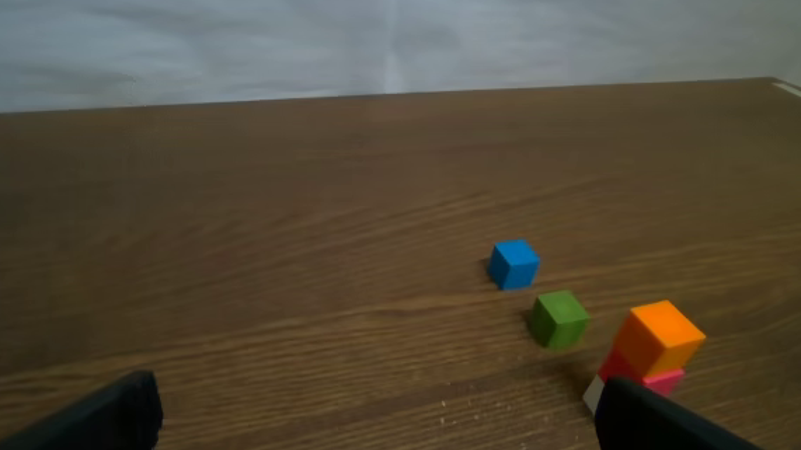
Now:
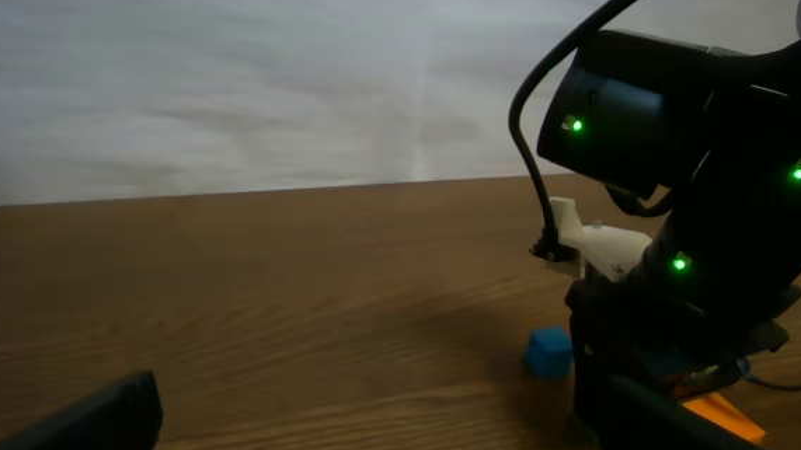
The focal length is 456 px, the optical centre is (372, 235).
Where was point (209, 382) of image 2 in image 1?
[164, 297]
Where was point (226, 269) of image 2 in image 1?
[184, 185]
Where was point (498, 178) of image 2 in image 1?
[475, 91]
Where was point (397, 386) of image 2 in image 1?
[357, 299]
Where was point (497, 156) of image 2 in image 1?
[475, 67]
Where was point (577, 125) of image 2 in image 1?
moved
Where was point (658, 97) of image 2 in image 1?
moved
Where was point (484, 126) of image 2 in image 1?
[464, 33]
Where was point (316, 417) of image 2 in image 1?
[272, 329]
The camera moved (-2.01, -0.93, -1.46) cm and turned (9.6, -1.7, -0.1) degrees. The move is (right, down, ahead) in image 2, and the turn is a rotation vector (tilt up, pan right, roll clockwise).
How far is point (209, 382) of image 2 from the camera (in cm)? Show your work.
In image 1: (164, 297)
Lens distortion: small
With the camera's turn undone = (164, 297) rotated by (-9.6, 1.7, 0.1) degrees = (173, 376)
Shift in x = 173 − 209 = -36 px
Pixels from centre = 173 − 372 = -199 px
Depth = (focal length × move right − pixels from centre × move ahead) ÷ shift = (456 × (-2.01) − (-199) × (-1.46)) ÷ (-36) = (-916.56 − 290.54) ÷ (-36) = -1207.1 ÷ (-36) = 33.5 cm
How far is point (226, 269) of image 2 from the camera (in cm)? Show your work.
In image 1: (184, 185)
Lens distortion: small
With the camera's turn undone = (184, 185) rotated by (-9.6, 1.7, 0.1) degrees = (200, 261)
Shift in x = 200 − 226 = -26 px
Pixels from centre = 200 − 372 = -172 px
Depth = (focal length × move right − pixels from centre × move ahead) ÷ shift = (456 × (-2.01) − (-172) × (-1.46)) ÷ (-26) = (-916.56 − 251.12) ÷ (-26) = -1167.68 ÷ (-26) = 44.9 cm
